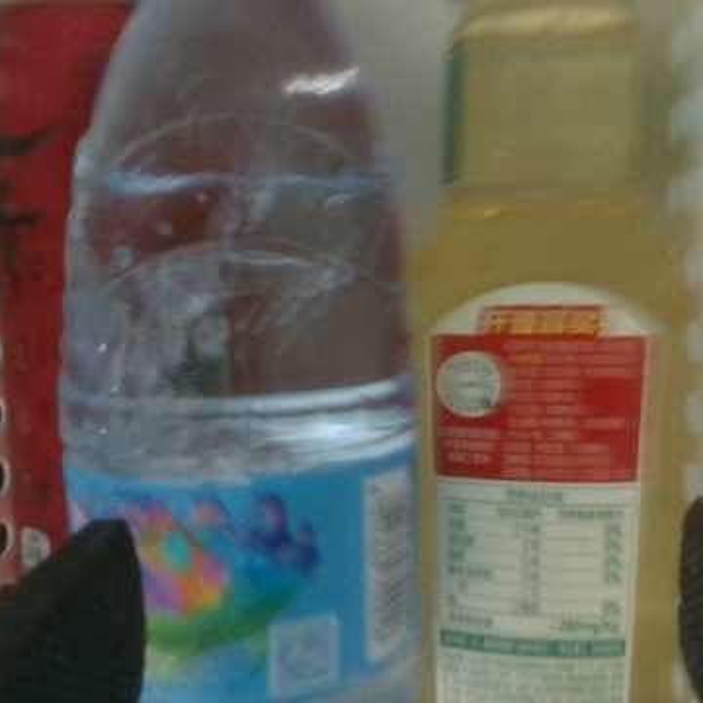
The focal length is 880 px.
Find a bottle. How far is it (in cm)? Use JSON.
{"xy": [241, 381], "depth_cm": 17.2}
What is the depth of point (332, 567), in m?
0.17
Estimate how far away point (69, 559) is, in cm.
10.3
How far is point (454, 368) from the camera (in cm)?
21.2
